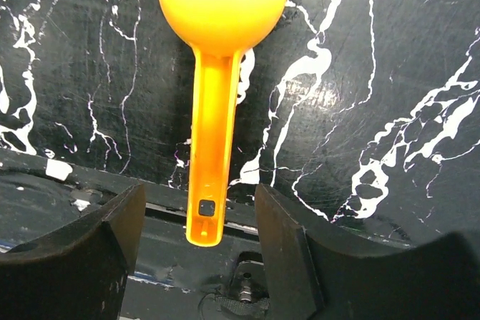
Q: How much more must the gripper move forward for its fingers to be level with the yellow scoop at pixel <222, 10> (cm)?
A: Approx. 3.9 centimeters.
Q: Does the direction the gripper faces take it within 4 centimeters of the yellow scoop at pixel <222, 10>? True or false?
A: False.
